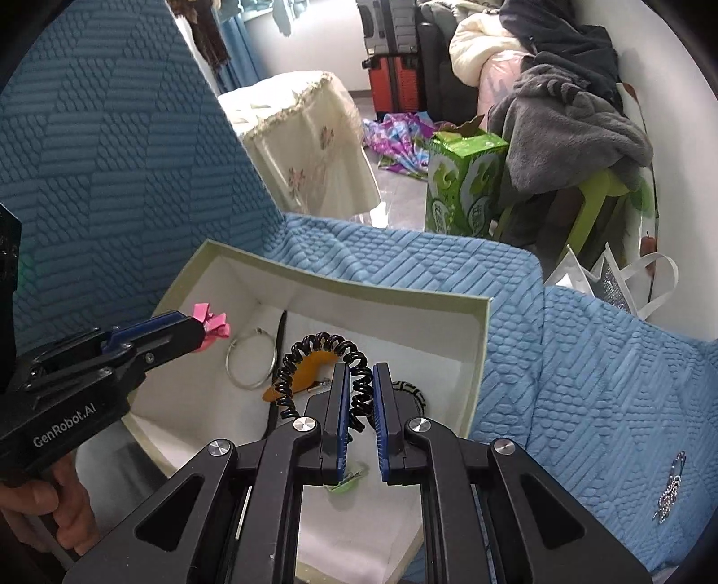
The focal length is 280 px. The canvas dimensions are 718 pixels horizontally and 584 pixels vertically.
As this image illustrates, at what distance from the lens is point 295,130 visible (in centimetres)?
41.4

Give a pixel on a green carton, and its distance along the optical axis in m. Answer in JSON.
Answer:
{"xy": [462, 184], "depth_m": 0.560}

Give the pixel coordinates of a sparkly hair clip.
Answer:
(671, 487)

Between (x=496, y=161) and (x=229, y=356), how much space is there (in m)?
0.686

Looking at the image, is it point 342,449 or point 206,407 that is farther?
point 206,407

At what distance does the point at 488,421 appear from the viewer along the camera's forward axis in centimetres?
19.6

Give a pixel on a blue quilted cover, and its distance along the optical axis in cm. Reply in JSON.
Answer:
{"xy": [583, 359], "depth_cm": 20.1}

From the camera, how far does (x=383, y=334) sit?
0.233 meters

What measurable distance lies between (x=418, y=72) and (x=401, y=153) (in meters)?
0.481

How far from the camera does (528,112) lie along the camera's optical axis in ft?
1.272

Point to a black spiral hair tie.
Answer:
(321, 354)

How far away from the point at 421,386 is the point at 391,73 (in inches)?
54.84

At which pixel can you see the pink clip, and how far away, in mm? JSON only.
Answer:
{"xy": [210, 325], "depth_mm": 155}

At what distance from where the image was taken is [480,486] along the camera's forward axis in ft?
0.203

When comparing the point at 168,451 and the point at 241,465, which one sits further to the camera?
the point at 168,451

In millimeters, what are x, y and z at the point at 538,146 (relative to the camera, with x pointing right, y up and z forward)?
(357, 301, 390)

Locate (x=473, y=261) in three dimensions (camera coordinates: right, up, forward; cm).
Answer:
(12.8, 4.2, 28.1)

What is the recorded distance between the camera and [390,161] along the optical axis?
41.38 inches

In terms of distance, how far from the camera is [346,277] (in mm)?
303

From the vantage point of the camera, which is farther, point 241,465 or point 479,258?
point 479,258

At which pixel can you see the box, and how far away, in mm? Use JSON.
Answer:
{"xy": [395, 292], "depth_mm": 158}

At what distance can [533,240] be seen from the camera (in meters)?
0.740

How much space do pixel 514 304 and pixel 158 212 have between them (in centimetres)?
36.6
